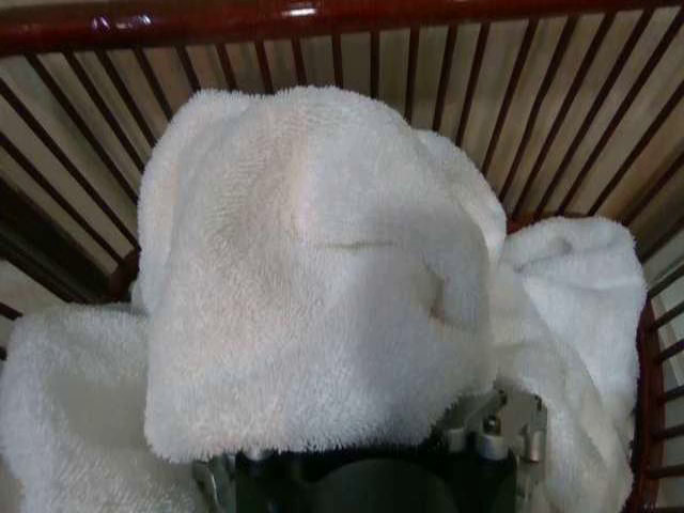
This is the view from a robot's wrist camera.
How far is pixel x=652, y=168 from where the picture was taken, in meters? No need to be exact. about 0.22 m
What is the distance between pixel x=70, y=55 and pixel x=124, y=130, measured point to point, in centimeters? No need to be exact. about 4 cm
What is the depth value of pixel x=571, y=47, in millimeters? about 175 mm
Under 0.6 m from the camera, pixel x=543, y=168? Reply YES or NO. YES
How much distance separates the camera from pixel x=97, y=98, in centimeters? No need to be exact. about 18 cm
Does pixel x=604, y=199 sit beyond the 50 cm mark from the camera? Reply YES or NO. NO
